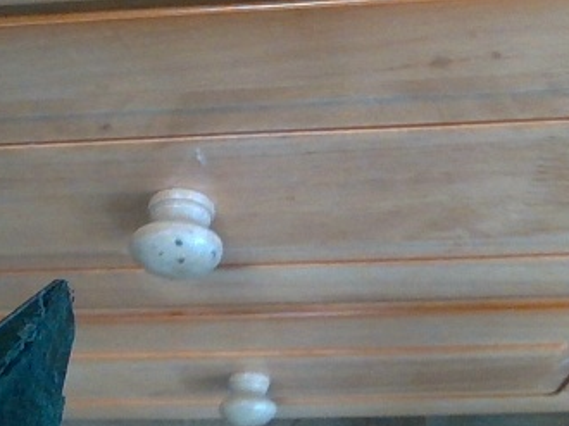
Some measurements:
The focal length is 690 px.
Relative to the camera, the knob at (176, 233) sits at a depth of 17.3cm.
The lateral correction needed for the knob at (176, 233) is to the left.
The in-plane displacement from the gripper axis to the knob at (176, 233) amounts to 3.5cm left and 3.6cm down.
